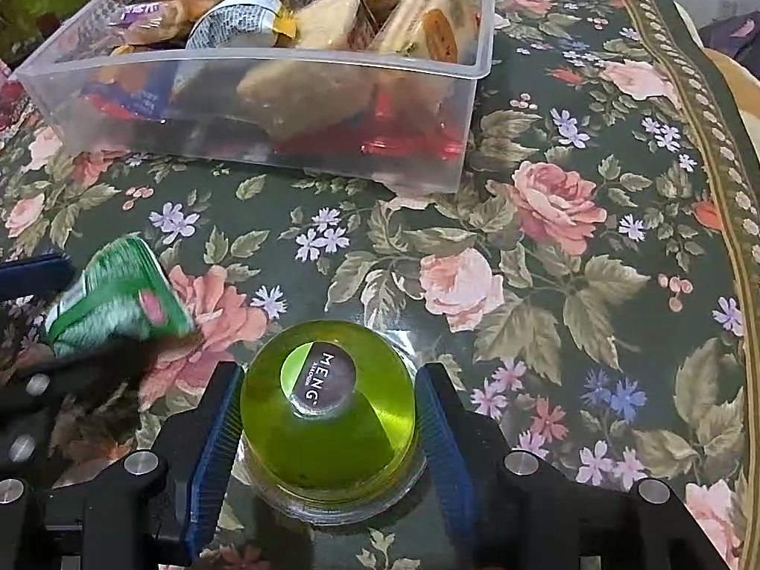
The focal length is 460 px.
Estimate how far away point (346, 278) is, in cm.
18.4
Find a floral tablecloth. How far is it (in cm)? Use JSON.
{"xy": [564, 233], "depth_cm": 18.2}
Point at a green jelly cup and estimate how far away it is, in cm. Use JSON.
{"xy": [329, 412], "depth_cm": 9.2}
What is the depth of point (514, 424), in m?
0.144
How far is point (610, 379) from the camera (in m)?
0.144
